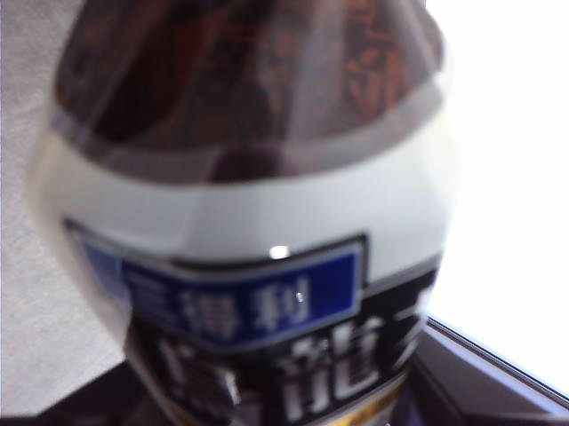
Distance, pixel (318,261) to pixel (101,210)?
[A] 0.059 m
[B] 0.027 m
[C] 0.129 m
C
How far is pixel (157,255) from where the picture was taken?
[A] 0.107 m
[B] 0.159 m
B
Report the depth value at pixel (416,329).
[A] 0.024 m
[B] 0.049 m
[C] 0.100 m
C
Tell me the distance from the camera to pixel (132,407).
[A] 0.028 m
[B] 0.069 m
[C] 0.044 m
B
